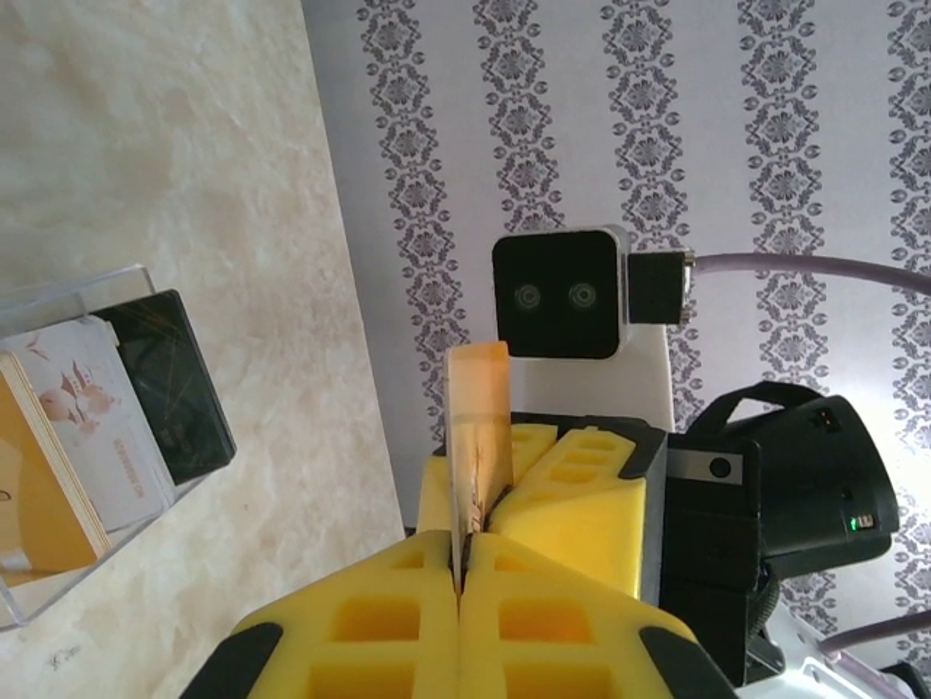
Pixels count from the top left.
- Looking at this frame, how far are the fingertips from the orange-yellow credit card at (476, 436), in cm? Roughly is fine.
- Looks like 2 cm.
